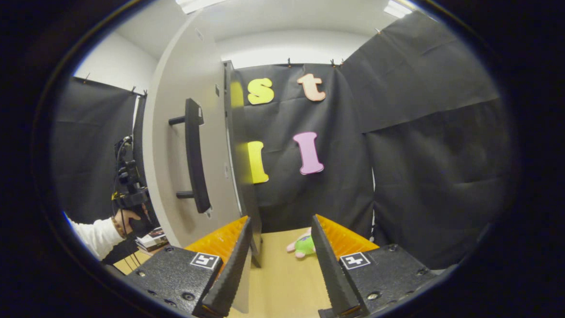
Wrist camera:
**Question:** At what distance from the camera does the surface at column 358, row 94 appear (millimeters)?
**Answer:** The surface at column 358, row 94 sits about 764 millimeters away.

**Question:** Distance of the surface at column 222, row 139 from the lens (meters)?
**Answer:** 0.367 meters from the camera.

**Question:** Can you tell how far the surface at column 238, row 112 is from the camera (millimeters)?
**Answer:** Approximately 504 millimeters.

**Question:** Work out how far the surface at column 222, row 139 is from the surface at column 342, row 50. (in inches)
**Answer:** I'd say 47.7 inches.

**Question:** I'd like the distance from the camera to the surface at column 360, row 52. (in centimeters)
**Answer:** That's 61.4 centimeters.

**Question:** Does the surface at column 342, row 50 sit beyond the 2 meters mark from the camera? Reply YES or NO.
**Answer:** NO

